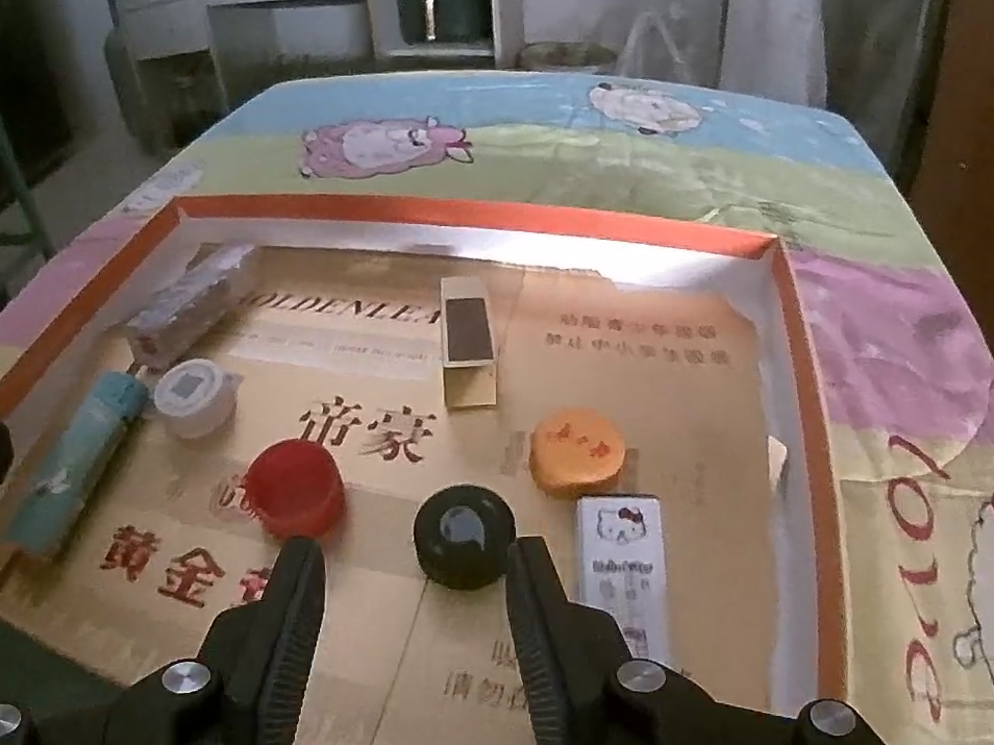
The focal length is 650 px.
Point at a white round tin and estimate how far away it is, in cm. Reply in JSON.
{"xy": [194, 396], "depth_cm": 22.5}
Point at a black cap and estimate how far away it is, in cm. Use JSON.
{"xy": [462, 535], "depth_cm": 17.7}
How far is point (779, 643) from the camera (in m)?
0.151
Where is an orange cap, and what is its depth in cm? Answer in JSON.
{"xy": [576, 451], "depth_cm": 19.1}
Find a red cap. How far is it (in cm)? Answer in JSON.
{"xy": [293, 488], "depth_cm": 19.4}
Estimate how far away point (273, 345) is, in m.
0.262
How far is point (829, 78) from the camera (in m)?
1.155
